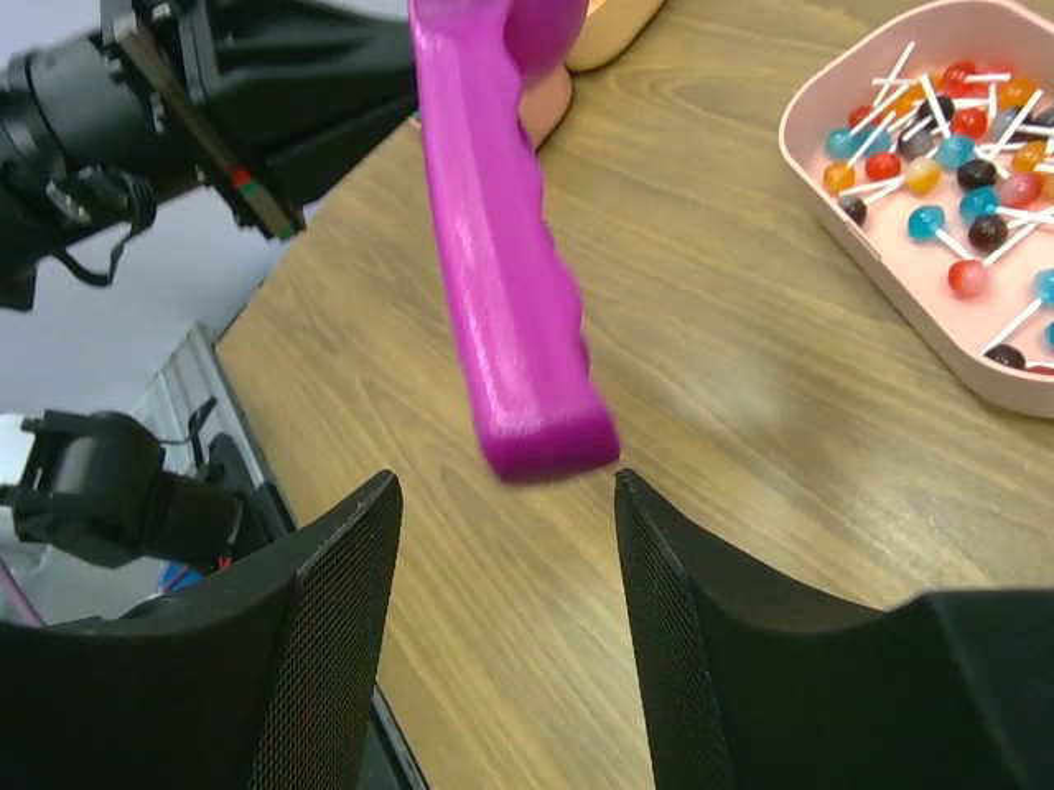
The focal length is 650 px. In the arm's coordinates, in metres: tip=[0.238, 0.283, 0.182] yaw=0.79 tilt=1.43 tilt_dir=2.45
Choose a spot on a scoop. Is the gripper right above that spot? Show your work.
Scoop: at (544, 420)
Going straight down, the gripper lands at: (739, 613)
Gap right in the image ≈ 0.034 m, ignoring height (the point only appears left of the landing spot because of the viewpoint)
Gap up in the image ≈ -0.010 m, ignoring height (the point only appears above the landing spot because of the viewpoint)
Image right, in the arm's axes = (cos(yaw), sin(yaw)) = (cos(0.79), sin(0.79)) = (0.704, 0.710)
Image up, in the arm's axes = (-sin(yaw), cos(yaw)) = (-0.710, 0.704)
Move = gap right × image right + gap up × image up = 0.034 × (0.704, 0.710) + (-0.010) × (-0.710, 0.704) = (0.031, 0.017) m
New position = tip + move = (0.238, 0.283) + (0.031, 0.017) = (0.269, 0.300) m
Length of the move = √(0.031² + 0.017²) = 0.035 m
Lined up (within 0.02 m)? 0.035 ≥ 0.02, so no
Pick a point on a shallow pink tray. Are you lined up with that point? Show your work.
Shallow pink tray: at (982, 32)
Going straight down, the gripper lands at: (739, 613)
Gap right in the image ≈ 0.159 m
Gap up in the image ≈ 0.218 m
Image right, in the arm's axes = (cos(yaw), sin(yaw)) = (cos(0.79), sin(0.79)) = (0.704, 0.710)
Image up, in the arm's axes = (-sin(yaw), cos(yaw)) = (-0.710, 0.704)
Move = gap right × image right + gap up × image up = 0.159 × (0.704, 0.710) + 0.218 × (-0.710, 0.704) = (-0.043, 0.266) m
New position = tip + move = (0.238, 0.283) + (-0.043, 0.266) = (0.195, 0.549) m
Length of the move = √((-0.043)² + 0.266²) = 0.269 m
Lined up (within 0.02 m)? 0.269 ≥ 0.02, so no
